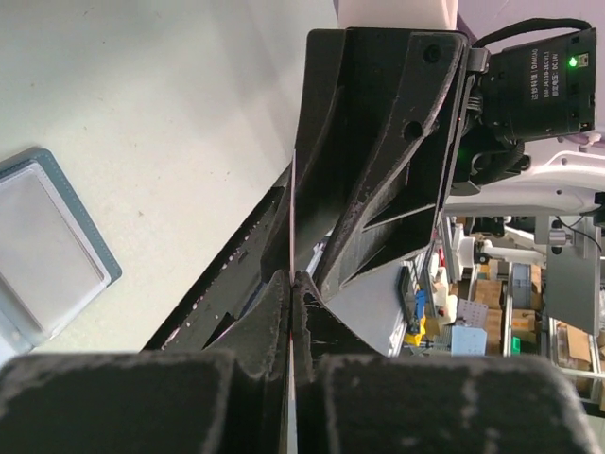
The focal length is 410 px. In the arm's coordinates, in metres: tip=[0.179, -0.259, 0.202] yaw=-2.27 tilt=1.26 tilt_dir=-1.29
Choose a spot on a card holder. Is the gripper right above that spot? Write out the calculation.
Card holder: pixel (6, 264)
Where the gripper would land: (29, 264)
Gap right in the image ~ -0.013 m
Gap up in the image ~ 0.000 m
Image right, in the arm's axes = (cos(yaw), sin(yaw)) = (cos(-2.27), sin(-2.27)) = (-0.644, -0.765)
Image up, in the arm's axes = (-sin(yaw), cos(yaw)) = (0.765, -0.644)
Move = gap right * image right + gap up * image up = -0.013 * (-0.644, -0.765) + 0.000 * (0.765, -0.644) = (0.008, 0.010) m
Goal = tip + move = (0.179, -0.259) + (0.008, 0.010) = (0.187, -0.249) m
Distance to move = sqrt(0.008**2 + 0.010**2) = 0.013 m
Lined up (within 0.02 m)? 0.013 < 0.02, so yes
